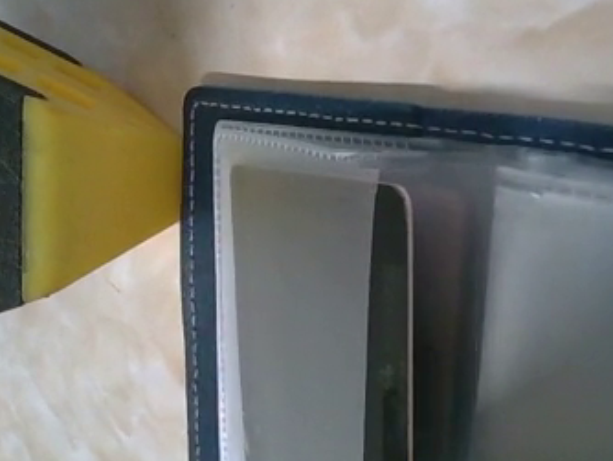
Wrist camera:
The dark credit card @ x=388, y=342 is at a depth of 4.2 inches.
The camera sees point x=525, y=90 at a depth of 3.7 inches.
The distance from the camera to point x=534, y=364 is 3.8 inches.
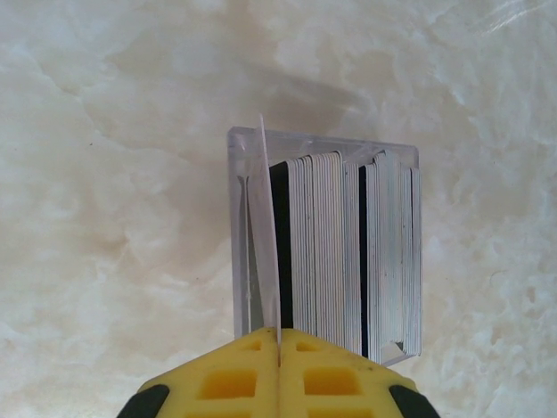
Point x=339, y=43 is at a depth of 8.2 inches.
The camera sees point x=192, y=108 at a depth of 7.0 inches.
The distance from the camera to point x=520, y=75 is 10.7 inches.
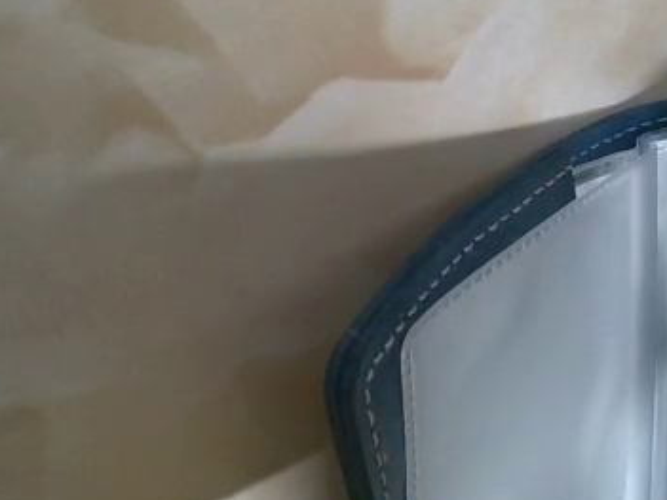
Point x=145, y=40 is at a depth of 3.1 inches.
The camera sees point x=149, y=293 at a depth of 3.4 inches.
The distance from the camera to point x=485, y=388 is 4.2 inches.
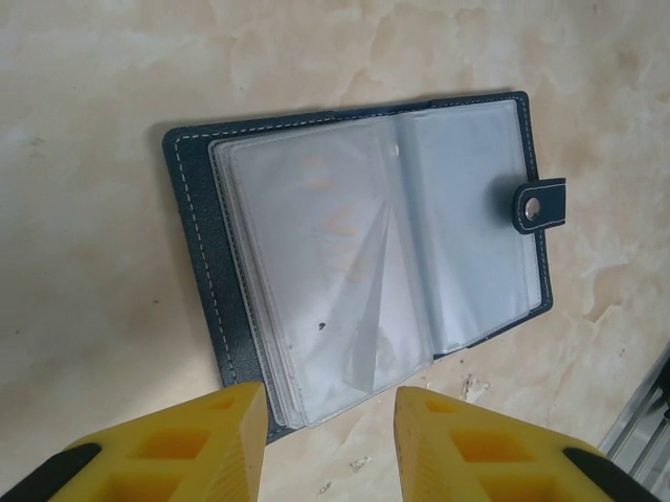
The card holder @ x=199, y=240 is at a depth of 4.9 inches.
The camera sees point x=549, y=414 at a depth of 8.5 inches.
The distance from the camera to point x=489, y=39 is 7.1 inches.
